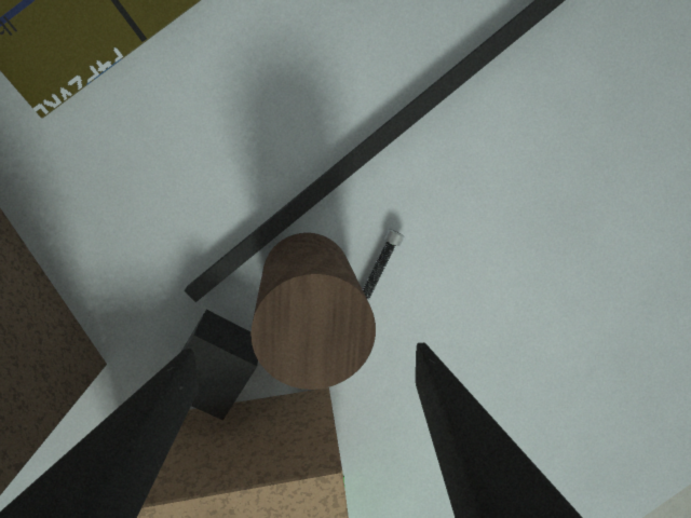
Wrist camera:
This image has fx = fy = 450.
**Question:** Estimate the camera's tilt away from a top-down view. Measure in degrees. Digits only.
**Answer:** 16

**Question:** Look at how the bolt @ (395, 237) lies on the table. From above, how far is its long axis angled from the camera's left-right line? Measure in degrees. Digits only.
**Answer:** 65

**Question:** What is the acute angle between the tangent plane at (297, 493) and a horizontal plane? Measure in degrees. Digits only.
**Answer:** 0

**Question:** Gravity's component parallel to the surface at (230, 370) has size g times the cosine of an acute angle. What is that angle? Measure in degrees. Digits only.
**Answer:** 90

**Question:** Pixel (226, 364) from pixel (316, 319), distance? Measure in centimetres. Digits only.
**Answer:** 7

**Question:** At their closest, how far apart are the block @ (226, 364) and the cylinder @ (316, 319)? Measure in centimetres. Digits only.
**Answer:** 2

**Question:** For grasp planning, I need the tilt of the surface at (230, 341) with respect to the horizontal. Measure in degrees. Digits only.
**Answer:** 90

